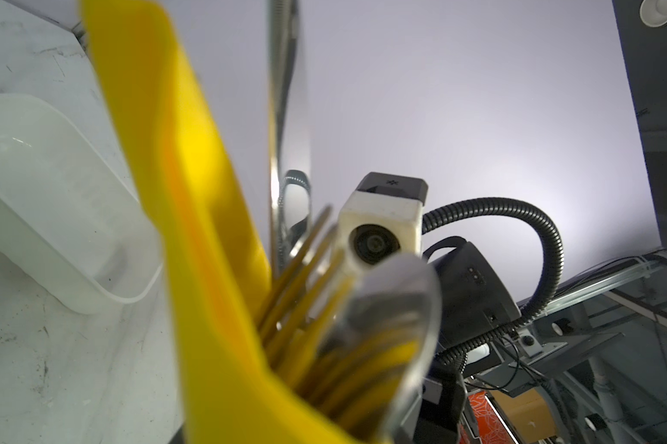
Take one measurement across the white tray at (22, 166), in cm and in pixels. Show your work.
True span ~ 16.6 cm
Edges: (0, 251), (90, 144)
Span in the image = sqrt((90 - 0)**2 + (251 - 144)**2) = 140 px
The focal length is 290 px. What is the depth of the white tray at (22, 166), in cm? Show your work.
Distance from the camera = focal length * true span / span in the image = 290 * 16.6 / 140 = 34.4 cm
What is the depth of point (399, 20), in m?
0.59
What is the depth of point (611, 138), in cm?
61.0
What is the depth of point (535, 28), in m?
0.57
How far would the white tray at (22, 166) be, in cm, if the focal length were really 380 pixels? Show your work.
Distance from the camera = focal length * true span / span in the image = 380 * 16.6 / 140 = 45.1 cm
